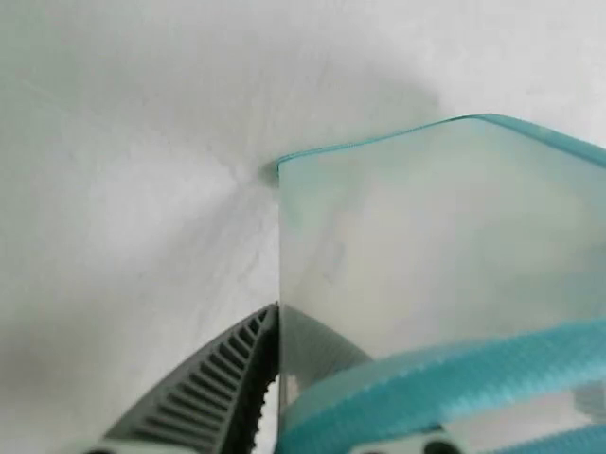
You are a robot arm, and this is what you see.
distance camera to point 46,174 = 0.265 metres.
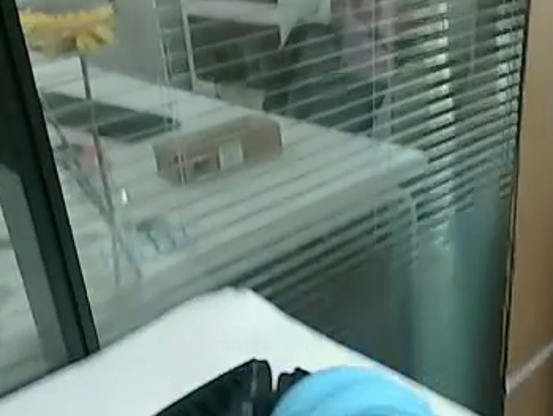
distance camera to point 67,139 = 0.732 metres.
